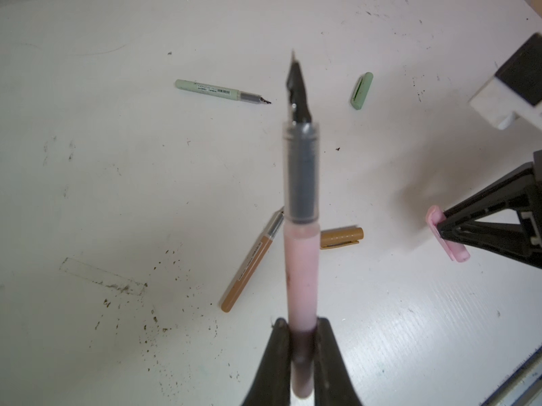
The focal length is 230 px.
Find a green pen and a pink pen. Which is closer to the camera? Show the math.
Green pen: pixel (207, 89), depth ≈ 28.9 cm
Pink pen: pixel (301, 233), depth ≈ 7.2 cm
Compare the depths: 7.2 < 28.9
Answer: pink pen
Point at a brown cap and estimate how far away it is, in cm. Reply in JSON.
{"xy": [338, 237], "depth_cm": 25.2}
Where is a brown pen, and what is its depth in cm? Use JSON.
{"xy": [259, 250], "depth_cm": 24.2}
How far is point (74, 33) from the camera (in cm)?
30.3
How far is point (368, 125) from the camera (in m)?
0.31
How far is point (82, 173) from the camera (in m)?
0.25
